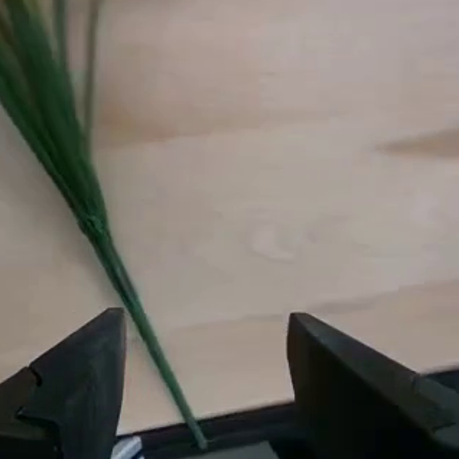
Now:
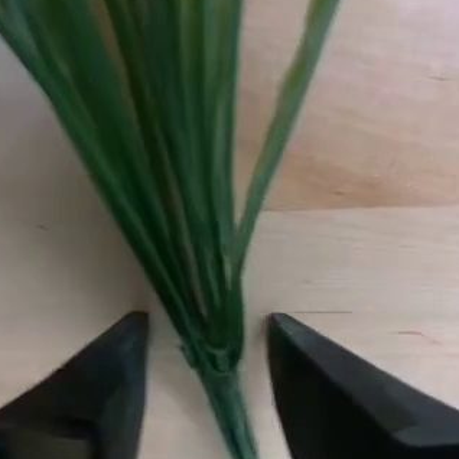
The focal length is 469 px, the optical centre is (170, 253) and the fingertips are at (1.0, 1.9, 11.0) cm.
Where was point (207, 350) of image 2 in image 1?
[87, 217]
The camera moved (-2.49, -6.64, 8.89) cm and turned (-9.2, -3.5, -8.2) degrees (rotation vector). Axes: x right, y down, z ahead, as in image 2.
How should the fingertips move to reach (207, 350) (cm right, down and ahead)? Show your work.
In image 1: (87, 217)
Lens distortion: small
Corrected for the turn = (87, 217) rotated by (9.2, 3.5, 8.2) degrees = (126, 131)
Shift in y = 131 - 350 = -219 px
Pixels from centre = 131 - 253 = -122 px
Depth = (focal length × move down - pixels from centre × move ahead) / shift = (469 × (-6.64) - (-122) × 8.89) / (-219) = (-3114.16 - (-1084.58)) / (-219) = -2029.58 / (-219) = 9.3 cm
Right of the camera = (x - centre x) × depth / focal length = (207 - 170) × 9.3 / 469 = 0.7 cm
Down from the camera = (y - centre y) × depth / focal length = (350 - 253) × 9.3 / 469 = 1.9 cm
Offset = (right, down, depth) - fingertips = (0.7, 1.9, 9.3) - (1.0, 1.9, 11.0) = (-0.3, 0.0, -1.7) cm
Between the fingers? yes
